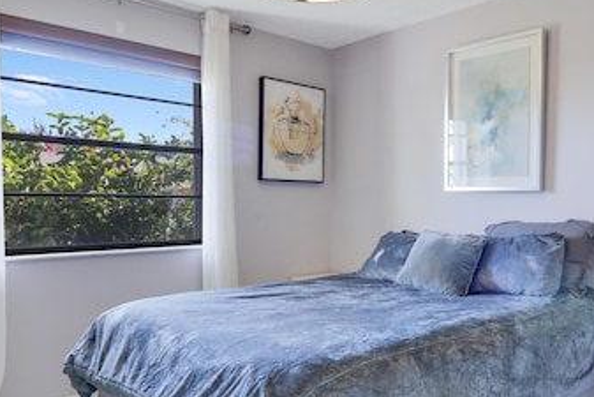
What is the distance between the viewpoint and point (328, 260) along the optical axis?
14.7ft

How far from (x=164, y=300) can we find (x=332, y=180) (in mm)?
2256

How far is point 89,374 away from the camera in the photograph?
7.77 feet

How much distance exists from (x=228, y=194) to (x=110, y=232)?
0.77 meters

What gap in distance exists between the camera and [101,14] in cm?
336

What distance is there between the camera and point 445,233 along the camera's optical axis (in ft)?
10.6

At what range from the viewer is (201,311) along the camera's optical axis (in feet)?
7.51

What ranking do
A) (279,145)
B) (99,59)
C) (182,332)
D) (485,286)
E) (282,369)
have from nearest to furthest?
(282,369)
(182,332)
(485,286)
(99,59)
(279,145)

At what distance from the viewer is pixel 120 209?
3.51 m

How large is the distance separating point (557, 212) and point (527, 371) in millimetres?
1230

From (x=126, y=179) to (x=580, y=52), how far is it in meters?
2.85

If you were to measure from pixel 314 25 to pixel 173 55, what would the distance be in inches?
40.8

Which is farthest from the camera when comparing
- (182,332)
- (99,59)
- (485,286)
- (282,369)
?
(99,59)

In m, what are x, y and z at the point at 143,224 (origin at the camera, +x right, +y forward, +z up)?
(-0.98, 3.60, -0.18)

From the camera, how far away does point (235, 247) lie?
12.2 feet

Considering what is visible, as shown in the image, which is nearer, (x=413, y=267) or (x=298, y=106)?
(x=413, y=267)

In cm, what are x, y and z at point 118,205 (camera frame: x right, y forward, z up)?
(-111, 351, -5)

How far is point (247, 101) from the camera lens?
13.1 ft

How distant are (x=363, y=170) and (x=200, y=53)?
1481mm

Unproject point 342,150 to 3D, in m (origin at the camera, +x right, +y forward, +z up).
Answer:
(0.39, 4.39, 0.39)

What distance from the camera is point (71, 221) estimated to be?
11.0ft

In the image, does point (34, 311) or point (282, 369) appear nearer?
point (282, 369)

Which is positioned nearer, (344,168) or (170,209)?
(170,209)
